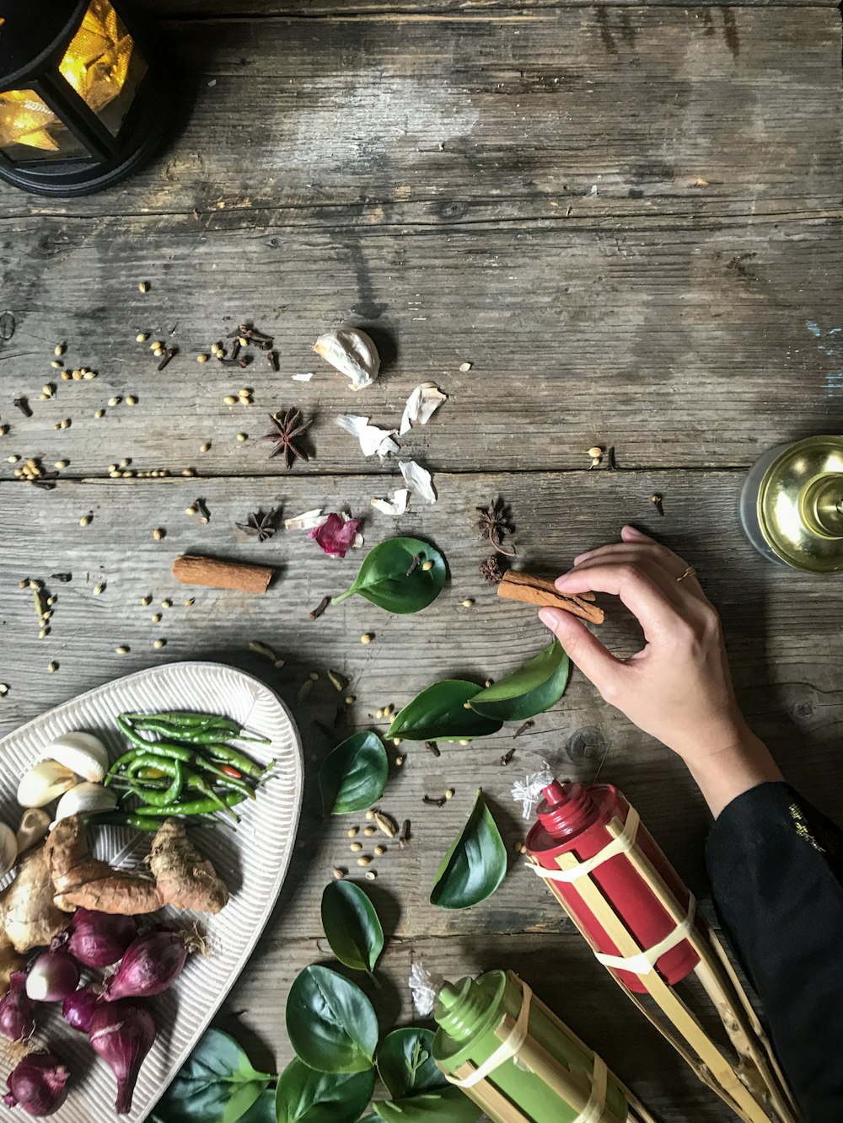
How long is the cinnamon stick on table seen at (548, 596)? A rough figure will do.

At its longest, the cinnamon stick on table seen at (548, 596) measures roughly 6cm.

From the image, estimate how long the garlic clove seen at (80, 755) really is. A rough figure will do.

The actual length of the garlic clove seen at (80, 755) is close to 3cm.

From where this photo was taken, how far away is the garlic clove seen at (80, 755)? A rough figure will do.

The camera sees the garlic clove seen at (80, 755) at a depth of 48cm.

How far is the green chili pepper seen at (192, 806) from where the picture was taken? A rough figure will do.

The green chili pepper seen at (192, 806) appears at a camera distance of 49cm.

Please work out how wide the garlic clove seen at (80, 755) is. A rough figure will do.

Measured across, the garlic clove seen at (80, 755) comes to 2cm.

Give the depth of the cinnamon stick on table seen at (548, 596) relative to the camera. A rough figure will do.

Relative to the camera, the cinnamon stick on table seen at (548, 596) sits at a depth of 49cm.

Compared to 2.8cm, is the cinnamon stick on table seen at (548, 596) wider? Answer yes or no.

no

